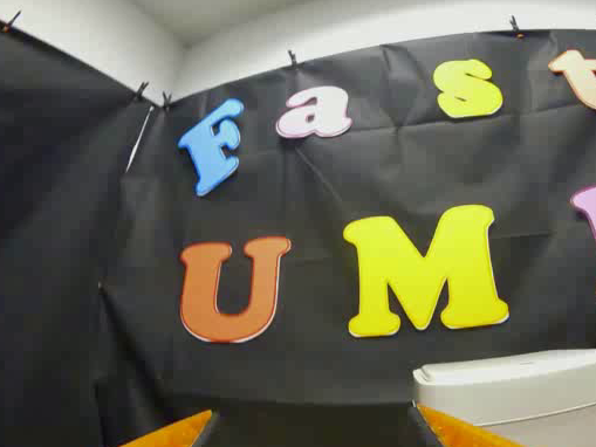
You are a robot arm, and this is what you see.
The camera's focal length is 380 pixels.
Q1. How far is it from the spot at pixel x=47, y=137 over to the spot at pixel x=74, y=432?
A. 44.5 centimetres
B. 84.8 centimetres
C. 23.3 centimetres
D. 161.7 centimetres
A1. B. 84.8 centimetres

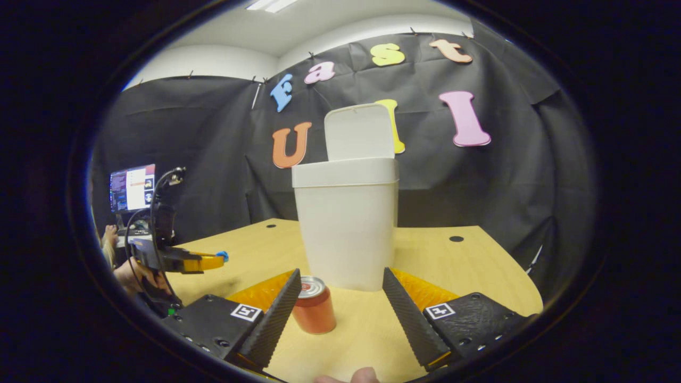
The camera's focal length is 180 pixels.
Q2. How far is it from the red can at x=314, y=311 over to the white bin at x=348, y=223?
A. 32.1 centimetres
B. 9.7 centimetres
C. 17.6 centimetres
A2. C. 17.6 centimetres

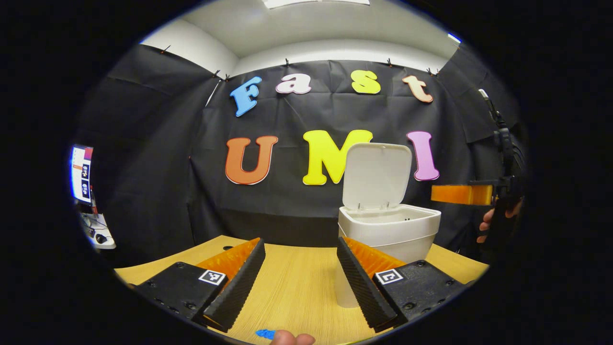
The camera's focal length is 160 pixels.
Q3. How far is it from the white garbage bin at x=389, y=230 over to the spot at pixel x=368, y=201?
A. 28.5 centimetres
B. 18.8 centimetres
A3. B. 18.8 centimetres

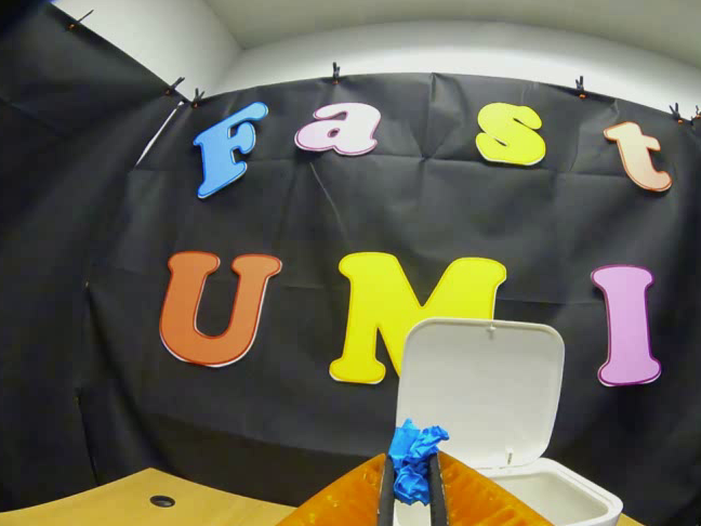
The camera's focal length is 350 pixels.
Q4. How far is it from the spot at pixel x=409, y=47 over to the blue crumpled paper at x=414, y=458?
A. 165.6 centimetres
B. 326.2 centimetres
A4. A. 165.6 centimetres

